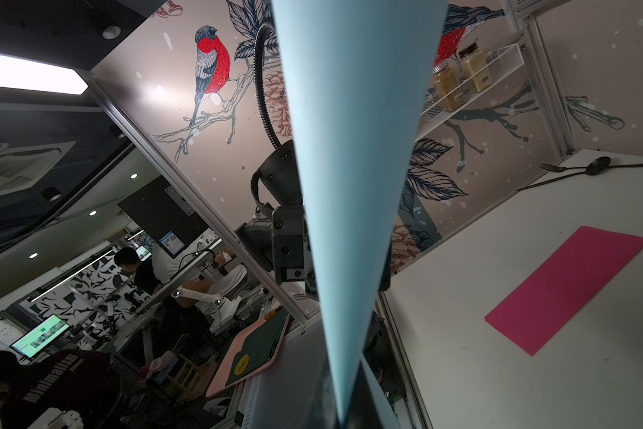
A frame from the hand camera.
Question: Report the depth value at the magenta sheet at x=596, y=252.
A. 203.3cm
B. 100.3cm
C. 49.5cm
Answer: C

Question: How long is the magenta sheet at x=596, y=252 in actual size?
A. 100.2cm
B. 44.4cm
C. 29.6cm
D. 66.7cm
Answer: C

